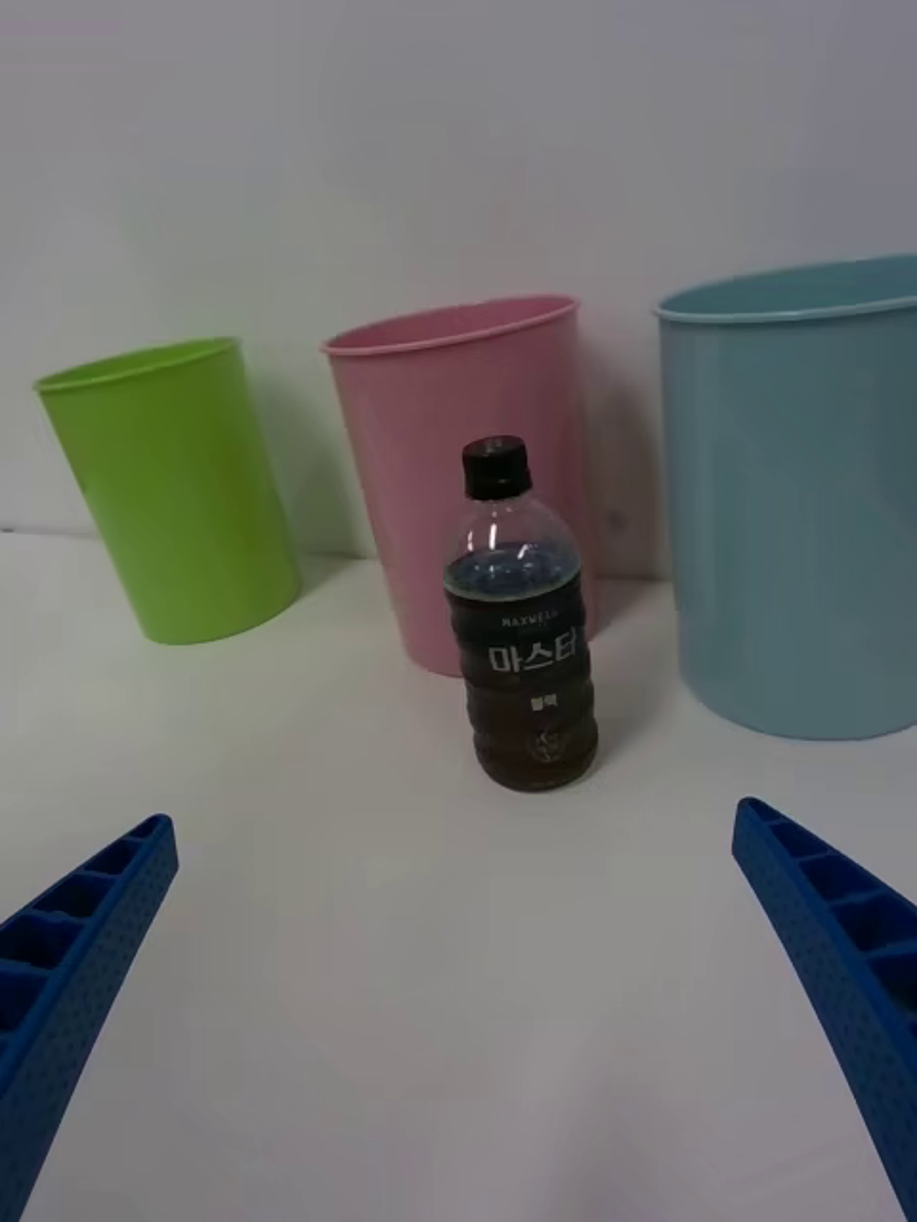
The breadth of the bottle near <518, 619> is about 0.066 metres.
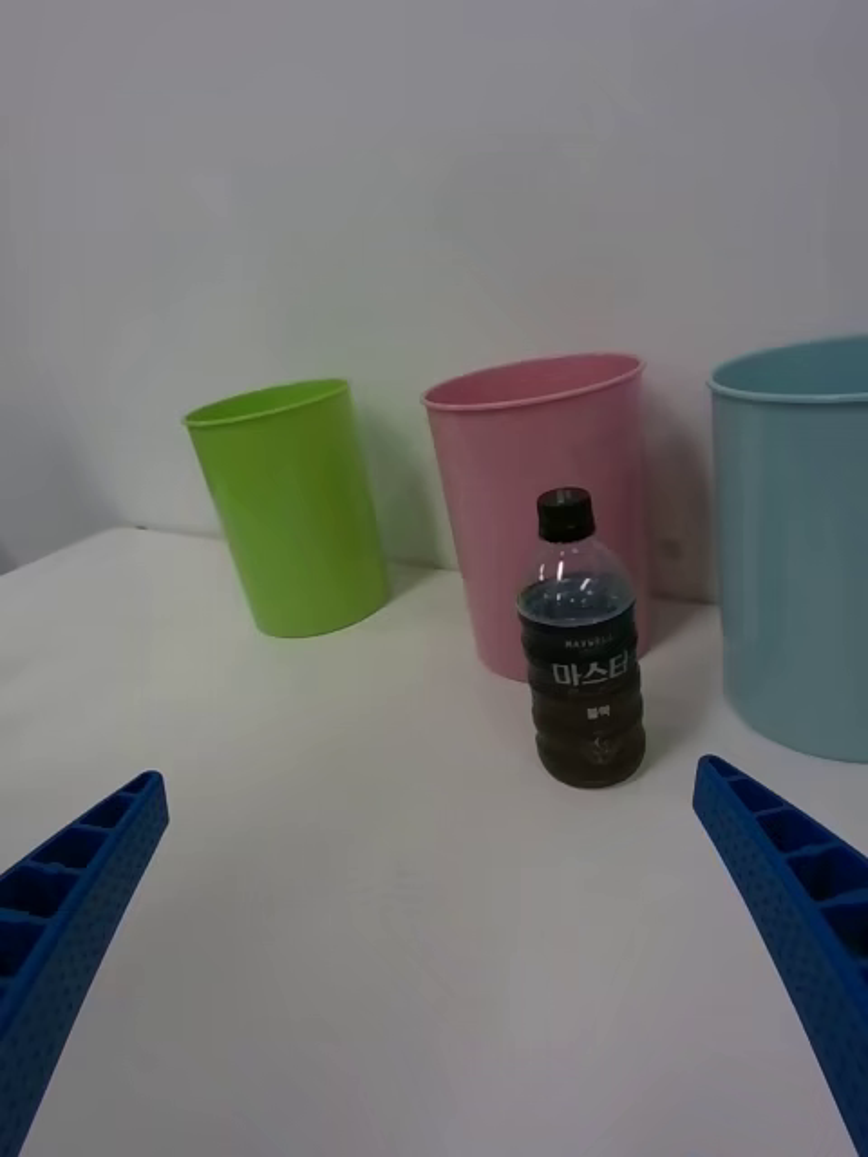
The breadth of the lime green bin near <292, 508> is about 0.148 metres.
